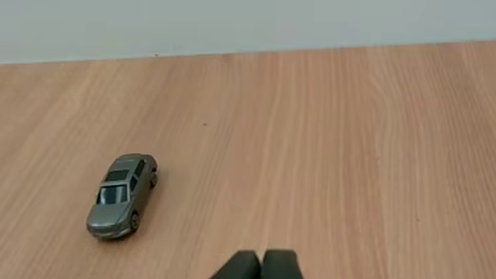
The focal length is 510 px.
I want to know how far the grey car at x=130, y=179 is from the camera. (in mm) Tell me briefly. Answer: The camera sees the grey car at x=130, y=179 at a depth of 311 millimetres.
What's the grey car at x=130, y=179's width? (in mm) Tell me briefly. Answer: Measured across, the grey car at x=130, y=179 comes to 29 millimetres.
